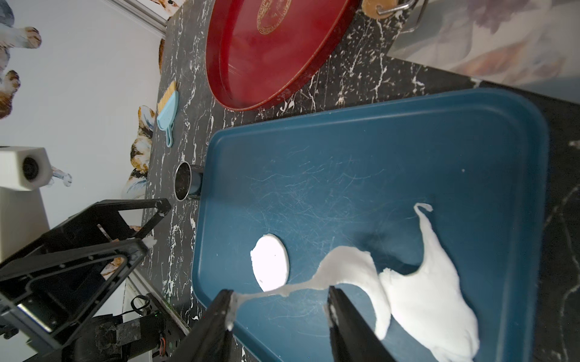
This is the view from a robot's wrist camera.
Query: To line the metal cup at pixel x=185, y=185 up vertically with the ragged dough at pixel x=433, y=300 in the picture, must the metal cup at pixel x=185, y=185 slide to the right?
Result: Yes
Query: To move the ragged dough at pixel x=433, y=300 farther from the frame's centre, would a left or right pan of the camera help?
Result: Left
Query: If you guide a person sharing the camera's view toward the metal cup at pixel x=185, y=185 by clock directions, with 12 straight ahead, is it closer to 3 o'clock or 9 o'clock?
Result: 9 o'clock
